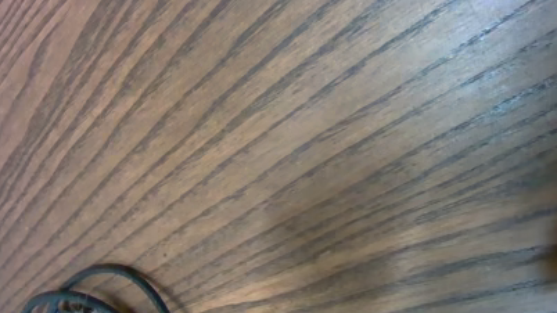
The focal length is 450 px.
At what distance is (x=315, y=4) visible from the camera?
4.80 inches

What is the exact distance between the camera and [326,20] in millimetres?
121

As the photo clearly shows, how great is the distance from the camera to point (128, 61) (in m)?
0.166

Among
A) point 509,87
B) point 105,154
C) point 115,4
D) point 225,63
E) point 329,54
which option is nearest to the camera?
point 509,87

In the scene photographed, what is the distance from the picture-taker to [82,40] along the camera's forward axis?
176 mm

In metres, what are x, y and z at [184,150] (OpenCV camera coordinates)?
(-0.032, -0.002, 0.161)

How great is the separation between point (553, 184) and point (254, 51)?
89 mm

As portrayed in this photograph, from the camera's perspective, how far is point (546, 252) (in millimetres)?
101

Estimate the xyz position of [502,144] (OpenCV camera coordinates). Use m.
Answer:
(0.053, -0.003, 0.102)

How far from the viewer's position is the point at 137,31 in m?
0.160

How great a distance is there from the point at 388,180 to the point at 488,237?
30mm

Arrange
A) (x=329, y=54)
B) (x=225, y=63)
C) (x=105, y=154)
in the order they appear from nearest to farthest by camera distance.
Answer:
(x=329, y=54)
(x=225, y=63)
(x=105, y=154)

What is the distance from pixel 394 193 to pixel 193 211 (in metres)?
0.077

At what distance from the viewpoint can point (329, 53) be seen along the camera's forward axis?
122mm

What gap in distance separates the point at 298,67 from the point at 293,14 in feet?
0.046

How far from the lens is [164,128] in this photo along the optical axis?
0.537 ft

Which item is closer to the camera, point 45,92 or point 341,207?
point 341,207

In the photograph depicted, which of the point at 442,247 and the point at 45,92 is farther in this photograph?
the point at 45,92

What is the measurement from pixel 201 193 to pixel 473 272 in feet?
0.305

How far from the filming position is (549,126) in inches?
3.77

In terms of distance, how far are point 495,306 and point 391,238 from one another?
0.107ft

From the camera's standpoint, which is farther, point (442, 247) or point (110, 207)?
point (110, 207)

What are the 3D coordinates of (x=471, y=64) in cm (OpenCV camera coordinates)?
(4.6, -2.2, 10.3)
